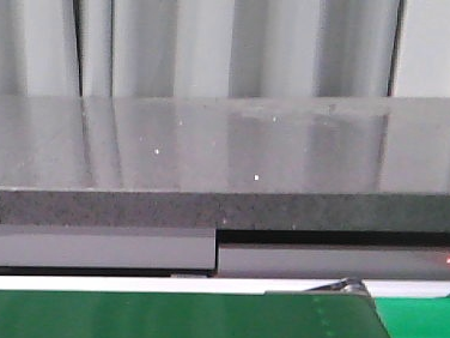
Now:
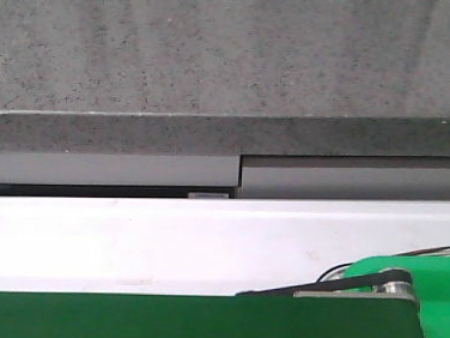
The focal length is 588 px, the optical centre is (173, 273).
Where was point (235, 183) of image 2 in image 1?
[211, 266]
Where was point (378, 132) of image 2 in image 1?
[330, 207]
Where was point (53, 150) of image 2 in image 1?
[55, 225]
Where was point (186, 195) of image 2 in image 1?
[169, 275]
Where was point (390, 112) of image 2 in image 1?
[337, 191]
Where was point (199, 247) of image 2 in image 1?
hidden
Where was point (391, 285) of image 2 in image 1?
[348, 288]
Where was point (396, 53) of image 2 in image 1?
[340, 166]
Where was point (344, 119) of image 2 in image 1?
[300, 195]
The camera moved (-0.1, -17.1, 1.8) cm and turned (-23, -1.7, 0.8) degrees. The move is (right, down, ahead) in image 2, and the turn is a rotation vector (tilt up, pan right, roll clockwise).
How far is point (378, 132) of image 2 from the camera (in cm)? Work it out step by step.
In image 1: (330, 207)
Lens distortion: small
Corrected for the turn = (330, 207) rotated by (23, 1.7, -0.8) degrees = (370, -63)
Parallax in y = -63 − 132 = -195 px
Pixels from centre = -63 − 273 = -336 px
Depth = (focal length × move down − pixels from centre × move ahead) / parallax = (588 × (-17.1) − (-336) × 1.8) / (-195) = (-10054.8 − (-604.8)) / (-195) = -9450 / (-195) = 48.5 cm
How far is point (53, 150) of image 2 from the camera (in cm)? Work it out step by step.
In image 1: (55, 225)
Lens distortion: small
Corrected for the turn = (55, 225) rotated by (23, 1.7, -0.8) degrees = (57, -32)
Parallax in y = -32 − 150 = -182 px
Pixels from centre = -32 − 273 = -305 px
Depth = (focal length × move down − pixels from centre × move ahead) / parallax = (588 × (-17.1) − (-305) × 1.8) / (-182) = (-10054.8 − (-549)) / (-182) = -9505.8 / (-182) = 52.2 cm
